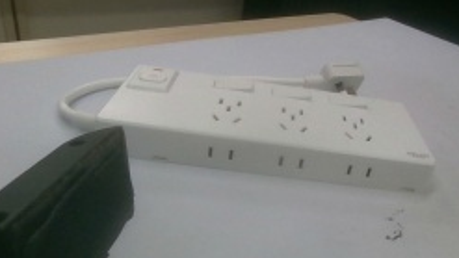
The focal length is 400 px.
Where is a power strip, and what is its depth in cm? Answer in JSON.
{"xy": [235, 123], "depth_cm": 25.8}
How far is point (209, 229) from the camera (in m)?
0.208
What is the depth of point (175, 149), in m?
0.247
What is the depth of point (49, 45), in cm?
42.2
